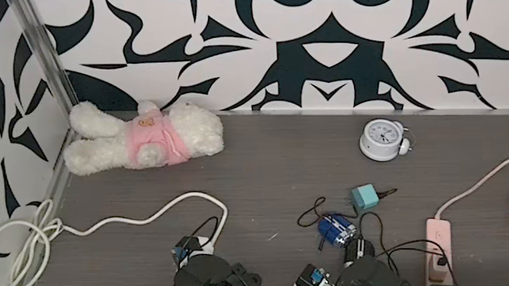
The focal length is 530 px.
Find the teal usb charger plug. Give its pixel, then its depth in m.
(366, 195), 1.043 m
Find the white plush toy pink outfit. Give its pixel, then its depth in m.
(101, 142), 1.033 m
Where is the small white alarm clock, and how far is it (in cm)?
(381, 139), 112.6 cm
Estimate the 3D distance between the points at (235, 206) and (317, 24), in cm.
40.6
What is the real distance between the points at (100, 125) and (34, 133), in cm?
14.3
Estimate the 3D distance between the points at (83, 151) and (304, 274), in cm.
51.3
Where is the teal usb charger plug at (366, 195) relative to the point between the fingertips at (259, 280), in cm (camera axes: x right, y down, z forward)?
19.3, -12.6, 18.5
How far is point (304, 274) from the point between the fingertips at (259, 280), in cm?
12.6
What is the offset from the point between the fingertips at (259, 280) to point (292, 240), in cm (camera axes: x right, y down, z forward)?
4.9, -4.2, 16.5
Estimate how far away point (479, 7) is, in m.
1.053
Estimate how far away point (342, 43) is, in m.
1.116
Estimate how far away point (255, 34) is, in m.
1.106
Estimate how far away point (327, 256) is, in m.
0.996
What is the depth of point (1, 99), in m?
0.989
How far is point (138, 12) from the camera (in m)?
1.058
